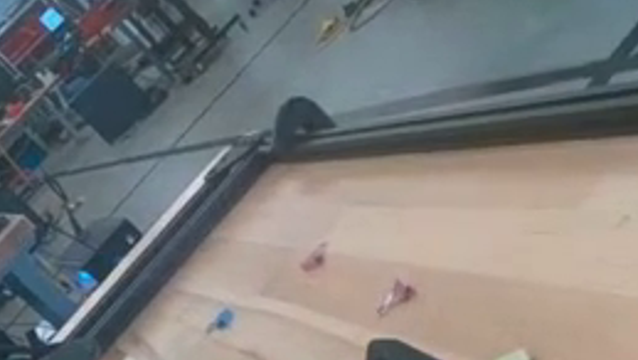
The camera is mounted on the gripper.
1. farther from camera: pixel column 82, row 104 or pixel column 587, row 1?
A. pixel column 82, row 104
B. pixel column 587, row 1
A. pixel column 82, row 104
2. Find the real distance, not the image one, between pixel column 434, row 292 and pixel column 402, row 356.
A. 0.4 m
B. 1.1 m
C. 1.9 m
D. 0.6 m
A. 0.4 m
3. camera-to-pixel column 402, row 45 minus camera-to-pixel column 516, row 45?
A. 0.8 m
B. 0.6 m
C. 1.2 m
A. 0.8 m
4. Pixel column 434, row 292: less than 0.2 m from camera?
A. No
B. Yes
A. No
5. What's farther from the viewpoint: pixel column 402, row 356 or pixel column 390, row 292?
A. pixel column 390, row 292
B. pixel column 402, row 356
A. pixel column 390, row 292
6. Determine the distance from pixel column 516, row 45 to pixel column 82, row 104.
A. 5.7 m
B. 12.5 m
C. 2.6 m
C. 2.6 m
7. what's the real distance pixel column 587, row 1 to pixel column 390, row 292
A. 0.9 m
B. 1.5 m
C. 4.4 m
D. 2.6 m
D. 2.6 m
